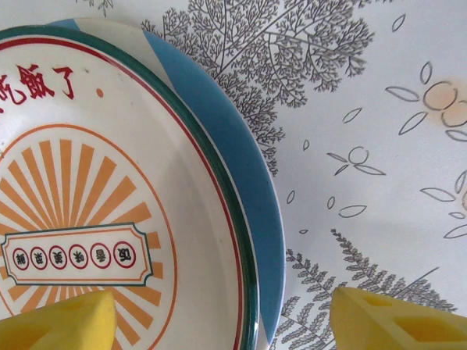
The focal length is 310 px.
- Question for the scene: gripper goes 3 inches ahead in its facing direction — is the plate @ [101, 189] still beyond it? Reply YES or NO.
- NO
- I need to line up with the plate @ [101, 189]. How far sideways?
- left: 2.1 inches
